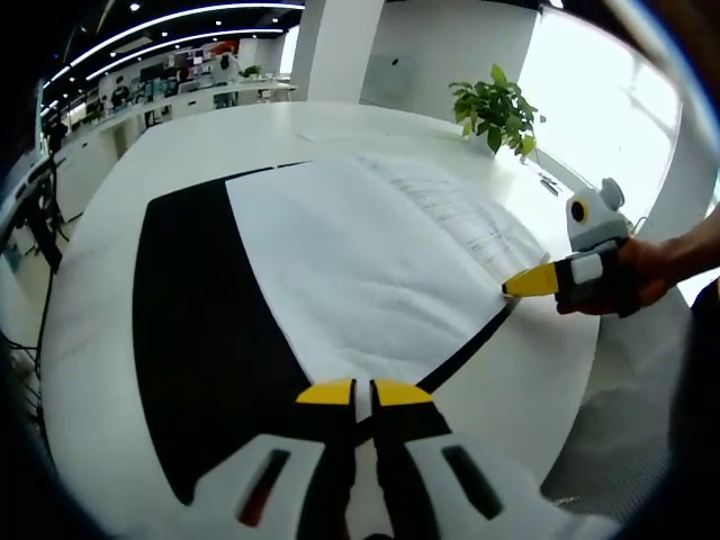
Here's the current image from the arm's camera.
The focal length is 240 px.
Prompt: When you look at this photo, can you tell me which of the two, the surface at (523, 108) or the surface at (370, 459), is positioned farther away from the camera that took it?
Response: surface at (523, 108)

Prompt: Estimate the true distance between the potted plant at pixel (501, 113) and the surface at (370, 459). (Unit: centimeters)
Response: 97.7

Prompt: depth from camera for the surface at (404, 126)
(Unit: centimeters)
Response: 70.2

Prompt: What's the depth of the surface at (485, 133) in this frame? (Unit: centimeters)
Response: 68.1

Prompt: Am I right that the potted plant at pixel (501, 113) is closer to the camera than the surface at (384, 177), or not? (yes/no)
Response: No.

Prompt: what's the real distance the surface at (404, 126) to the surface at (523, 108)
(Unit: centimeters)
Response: 49.2

